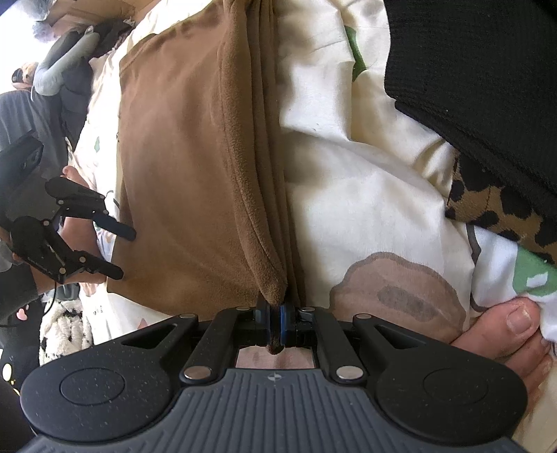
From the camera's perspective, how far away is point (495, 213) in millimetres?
82

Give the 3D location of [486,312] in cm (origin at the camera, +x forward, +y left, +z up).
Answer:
(10.0, -11.1, -3.8)

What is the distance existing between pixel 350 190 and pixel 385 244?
0.032m

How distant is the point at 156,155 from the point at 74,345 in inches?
27.46

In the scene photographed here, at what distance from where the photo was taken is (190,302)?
0.193 m

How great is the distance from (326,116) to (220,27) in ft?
0.516

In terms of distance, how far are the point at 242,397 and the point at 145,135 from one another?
0.886 ft

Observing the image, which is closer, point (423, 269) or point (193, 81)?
point (423, 269)

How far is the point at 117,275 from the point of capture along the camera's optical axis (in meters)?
0.274

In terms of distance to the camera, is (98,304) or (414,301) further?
(98,304)

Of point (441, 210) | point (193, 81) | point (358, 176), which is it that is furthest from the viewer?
point (193, 81)

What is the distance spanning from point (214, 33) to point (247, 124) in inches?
5.60

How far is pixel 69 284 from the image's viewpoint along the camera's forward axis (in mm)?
542

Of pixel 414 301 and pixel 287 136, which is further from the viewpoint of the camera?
pixel 287 136

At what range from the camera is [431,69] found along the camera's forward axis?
0.246ft

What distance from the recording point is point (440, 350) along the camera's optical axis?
6.0 centimetres

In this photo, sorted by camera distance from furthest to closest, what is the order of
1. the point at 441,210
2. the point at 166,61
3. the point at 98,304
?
the point at 98,304 > the point at 166,61 > the point at 441,210

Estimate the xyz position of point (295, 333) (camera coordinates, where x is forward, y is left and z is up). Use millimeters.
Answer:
(94, -7, -36)

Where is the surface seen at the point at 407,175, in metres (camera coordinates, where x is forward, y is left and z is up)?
(0.106, -0.060, 0.030)

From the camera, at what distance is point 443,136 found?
92 mm

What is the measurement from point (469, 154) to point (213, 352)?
0.124 meters

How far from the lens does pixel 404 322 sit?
4.51 inches

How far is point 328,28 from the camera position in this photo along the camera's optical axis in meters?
0.124
